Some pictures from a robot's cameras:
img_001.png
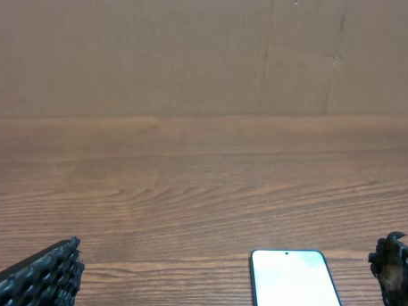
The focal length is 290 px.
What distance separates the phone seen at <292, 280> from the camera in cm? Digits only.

27

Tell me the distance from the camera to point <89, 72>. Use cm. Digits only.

57

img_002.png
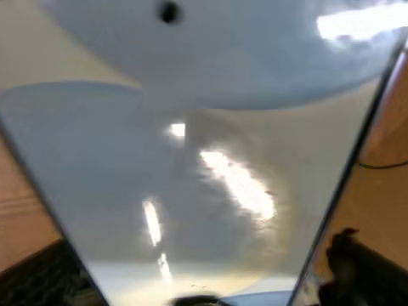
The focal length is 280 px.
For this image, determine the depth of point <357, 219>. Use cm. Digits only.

80

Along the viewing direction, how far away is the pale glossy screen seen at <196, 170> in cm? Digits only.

6

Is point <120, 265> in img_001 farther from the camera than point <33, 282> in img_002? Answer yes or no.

Yes

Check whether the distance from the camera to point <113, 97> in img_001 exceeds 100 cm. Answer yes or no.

No

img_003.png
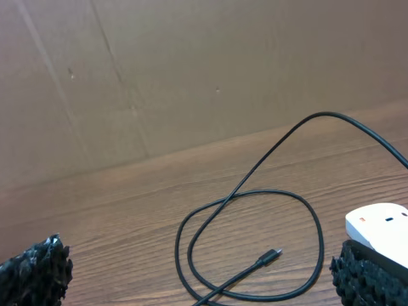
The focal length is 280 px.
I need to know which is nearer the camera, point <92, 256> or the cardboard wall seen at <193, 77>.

point <92, 256>

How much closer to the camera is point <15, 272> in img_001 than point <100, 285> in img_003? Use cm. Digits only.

28

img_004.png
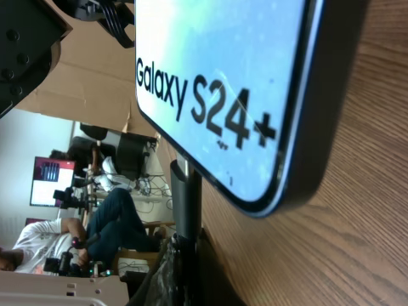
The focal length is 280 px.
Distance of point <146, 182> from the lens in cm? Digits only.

335

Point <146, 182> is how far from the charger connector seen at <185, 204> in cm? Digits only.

336

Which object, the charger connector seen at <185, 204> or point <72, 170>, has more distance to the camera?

point <72, 170>

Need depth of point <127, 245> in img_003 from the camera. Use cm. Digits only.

40

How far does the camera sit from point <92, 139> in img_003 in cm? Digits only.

65

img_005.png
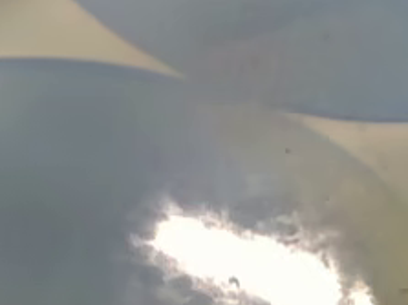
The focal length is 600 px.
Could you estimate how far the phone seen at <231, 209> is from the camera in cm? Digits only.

7

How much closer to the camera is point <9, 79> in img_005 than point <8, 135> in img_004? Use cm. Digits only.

333

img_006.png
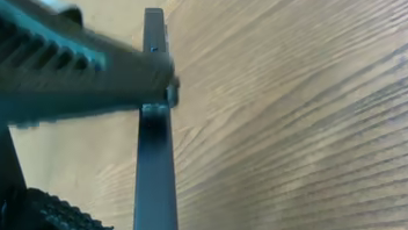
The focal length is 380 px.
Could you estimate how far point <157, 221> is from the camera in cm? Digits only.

7

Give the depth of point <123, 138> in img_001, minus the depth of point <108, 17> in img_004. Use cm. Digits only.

34

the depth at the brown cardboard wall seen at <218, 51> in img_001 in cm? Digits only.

56

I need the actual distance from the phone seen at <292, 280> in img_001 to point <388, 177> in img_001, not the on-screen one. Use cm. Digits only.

26

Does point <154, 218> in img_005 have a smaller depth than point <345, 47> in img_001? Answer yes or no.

Yes

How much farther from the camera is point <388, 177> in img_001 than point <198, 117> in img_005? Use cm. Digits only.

36

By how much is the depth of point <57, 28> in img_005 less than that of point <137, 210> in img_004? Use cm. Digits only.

309

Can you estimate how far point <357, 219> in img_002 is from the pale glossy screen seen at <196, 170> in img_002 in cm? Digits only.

89

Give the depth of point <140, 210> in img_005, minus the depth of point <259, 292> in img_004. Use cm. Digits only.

-30

